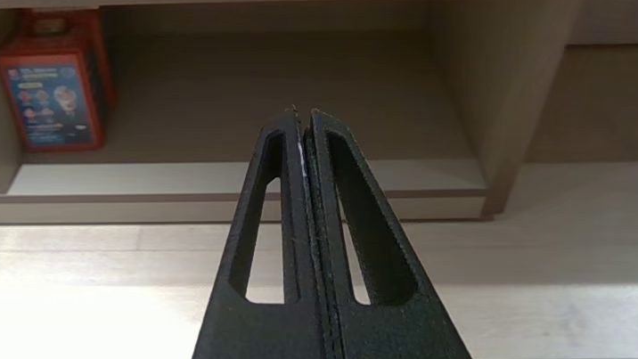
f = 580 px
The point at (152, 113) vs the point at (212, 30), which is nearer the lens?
The point at (152, 113).
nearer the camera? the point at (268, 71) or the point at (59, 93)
The point at (59, 93).
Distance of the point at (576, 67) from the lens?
About 133.7 cm.
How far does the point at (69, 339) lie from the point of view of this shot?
About 79.7 cm.
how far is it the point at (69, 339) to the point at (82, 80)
About 39.2 cm.
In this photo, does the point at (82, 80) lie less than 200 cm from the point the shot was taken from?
Yes.
